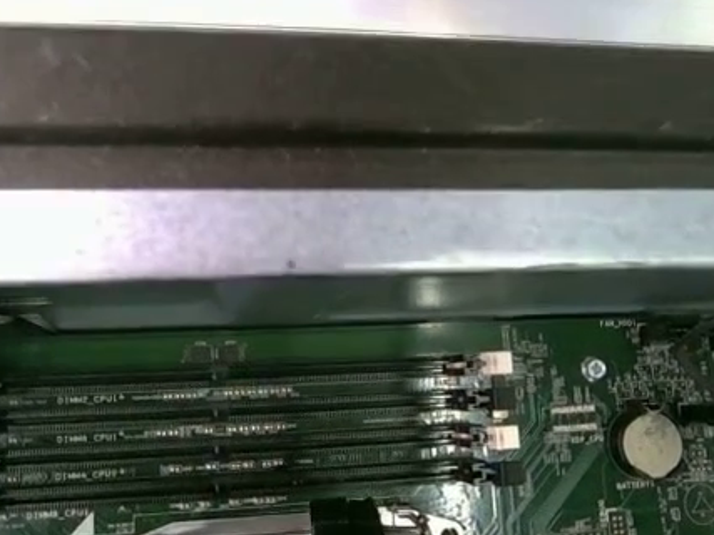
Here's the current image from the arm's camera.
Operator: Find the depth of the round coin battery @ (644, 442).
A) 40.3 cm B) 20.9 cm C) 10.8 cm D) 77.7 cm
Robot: B
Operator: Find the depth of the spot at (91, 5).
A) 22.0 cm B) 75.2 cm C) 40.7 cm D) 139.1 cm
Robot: A
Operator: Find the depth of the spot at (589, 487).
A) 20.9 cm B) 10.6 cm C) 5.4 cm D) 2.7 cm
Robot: A
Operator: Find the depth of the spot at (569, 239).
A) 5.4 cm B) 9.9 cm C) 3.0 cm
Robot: A
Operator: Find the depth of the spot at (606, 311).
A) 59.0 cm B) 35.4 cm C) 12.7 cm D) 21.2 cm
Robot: D
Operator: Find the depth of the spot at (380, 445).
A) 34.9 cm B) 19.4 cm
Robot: B
